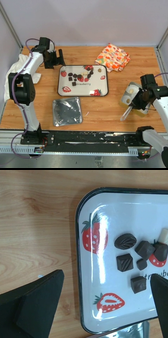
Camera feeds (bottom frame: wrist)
How far do you reckon the chocolate @ x=145, y=250 is from pixel x=104, y=253?
(1) 7 cm
(2) 11 cm
(3) 16 cm
1
Of the chocolate @ x=145, y=250 and pixel x=97, y=301, which one is farther from the camera?
(1) pixel x=97, y=301
(2) the chocolate @ x=145, y=250
1
Give the depth of pixel x=136, y=290 relative to the camera.
(1) 4 cm
(2) 27 cm
(3) 7 cm
(4) 14 cm
2
Pixel x=120, y=299 from pixel x=63, y=274, distance?
(1) 10 cm
(2) 6 cm
(3) 18 cm
3
Can you tell how far pixel x=120, y=299 is from the camera?
(1) 58 cm
(2) 15 cm
(3) 115 cm
(4) 29 cm
4
pixel x=63, y=274 further than 20 cm from cam
(1) No
(2) Yes
1
